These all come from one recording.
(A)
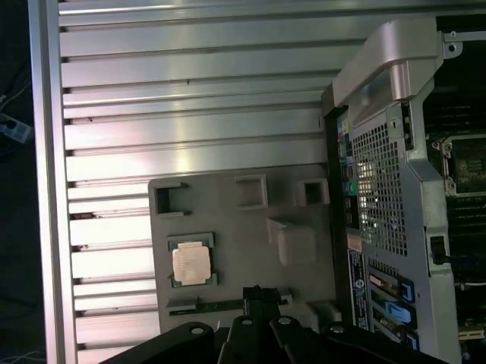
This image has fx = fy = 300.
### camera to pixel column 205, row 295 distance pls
Somewhere near 14.3 inches.

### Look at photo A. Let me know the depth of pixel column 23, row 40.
Roughly 46.7 inches from the viewpoint.

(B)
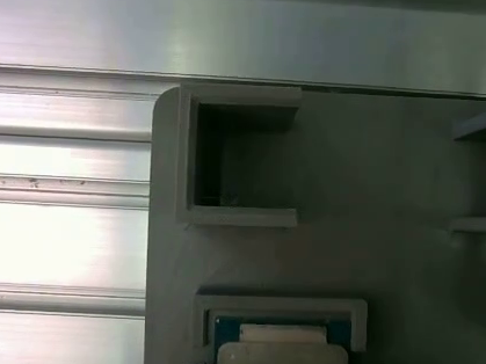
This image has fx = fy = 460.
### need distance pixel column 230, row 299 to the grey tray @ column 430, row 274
Estimated: 2.9 inches.

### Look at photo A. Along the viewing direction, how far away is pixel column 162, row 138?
Looks like 14.7 inches.

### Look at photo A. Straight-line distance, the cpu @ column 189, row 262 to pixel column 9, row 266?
Roughly 46.4 inches.

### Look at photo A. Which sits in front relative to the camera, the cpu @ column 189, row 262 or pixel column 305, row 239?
Pixel column 305, row 239, I think.

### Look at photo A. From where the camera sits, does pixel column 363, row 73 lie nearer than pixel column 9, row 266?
yep

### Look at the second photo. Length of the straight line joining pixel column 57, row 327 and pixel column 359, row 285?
Close to 4.4 inches.

